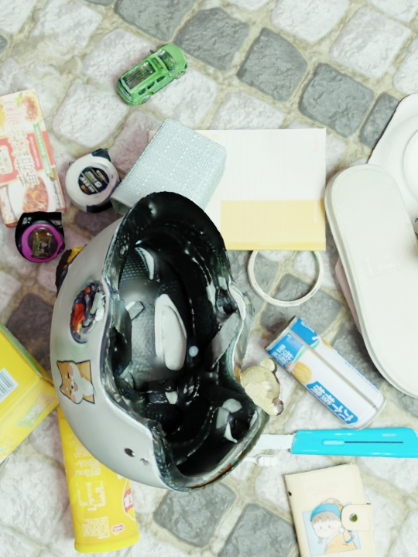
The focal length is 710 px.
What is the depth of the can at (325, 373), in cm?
78.7
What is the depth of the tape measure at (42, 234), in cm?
80.8
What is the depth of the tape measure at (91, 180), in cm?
82.9
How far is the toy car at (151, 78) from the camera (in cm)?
84.4
